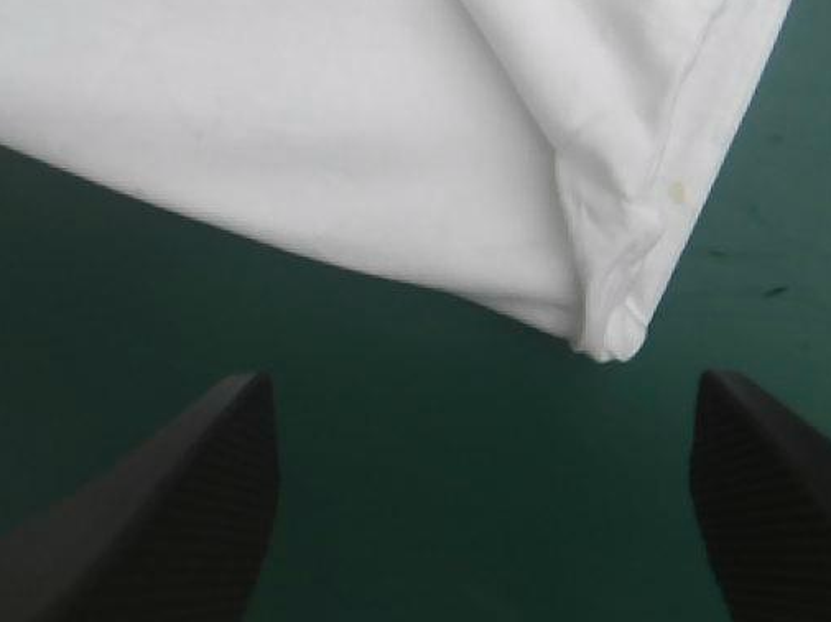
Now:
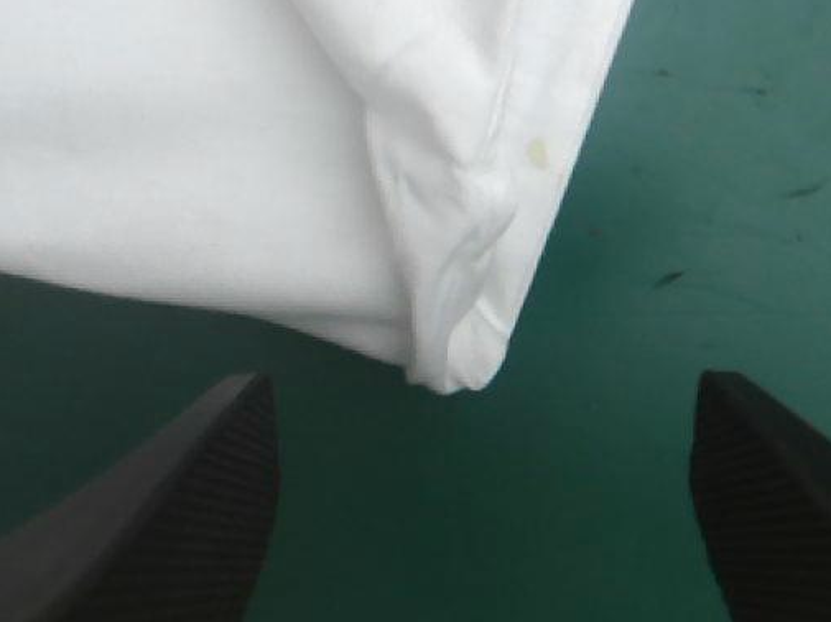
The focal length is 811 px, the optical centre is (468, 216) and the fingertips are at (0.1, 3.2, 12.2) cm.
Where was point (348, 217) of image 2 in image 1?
[541, 229]
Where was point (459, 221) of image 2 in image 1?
[624, 238]
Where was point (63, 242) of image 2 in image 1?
[341, 237]
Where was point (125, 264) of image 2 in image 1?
[381, 253]
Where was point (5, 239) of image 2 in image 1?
[301, 232]
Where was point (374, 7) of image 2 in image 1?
[572, 91]
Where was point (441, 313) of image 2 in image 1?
[605, 302]
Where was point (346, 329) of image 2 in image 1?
[529, 310]
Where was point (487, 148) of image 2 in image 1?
[646, 189]
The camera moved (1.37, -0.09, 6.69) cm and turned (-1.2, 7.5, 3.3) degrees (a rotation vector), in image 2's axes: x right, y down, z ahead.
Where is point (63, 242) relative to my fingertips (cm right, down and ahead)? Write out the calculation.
In image 1: (341, 237)
Lens distortion: small
Without the rotation = (341, 237) rotated by (1.2, -7.5, -3.3) degrees = (230, 231)
Parallax in x = 230 - 63 = 167 px
Pixels from centre = 230 - 468 = -238 px
Depth = (focal length × move right - pixels from centre × move ahead) / parallax = (811 × 1.37 - (-238) × 6.69) / 167 = (1111.07 - (-1592.22)) / 167 = 2703.29 / 167 = 16.2 cm
Right of the camera = (x - centre x) × depth / focal length = (63 - 468) × 16.2 / 811 = -8.1 cm
Down from the camera = (y - centre y) × depth / focal length = (242 - 216) × 16.2 / 811 = 0.5 cm
Offset = (right, down, depth) - fingertips = (-8.1, 0.5, 16.2) - (0.1, 3.2, 12.2) = (-8.2, -2.7, 4.0) cm
Is that point where the fingertips would close? no
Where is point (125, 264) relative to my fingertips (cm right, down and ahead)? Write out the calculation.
In image 1: (381, 253)
Lens distortion: small
Without the rotation = (381, 253) rotated by (1.2, -7.5, -3.3) degrees = (273, 245)
Parallax in x = 273 - 125 = 148 px
Pixels from centre = 273 - 468 = -195 px
Depth = (focal length × move right - pixels from centre × move ahead) / parallax = (811 × 1.37 - (-195) × 6.69) / 148 = (1111.07 - (-1304.55)) / 148 = 2415.62 / 148 = 16.3 cm
Right of the camera = (x - centre x) × depth / focal length = (125 - 468) × 16.3 / 811 = -6.9 cm
Down from the camera = (y - centre y) × depth / focal length = (264 - 216) × 16.3 / 811 = 1.0 cm
Offset = (right, down, depth) - fingertips = (-6.9, 1.0, 16.3) - (0.1, 3.2, 12.2) = (-7.0, -2.2, 4.1) cm
Is that point where the fingertips would close? no
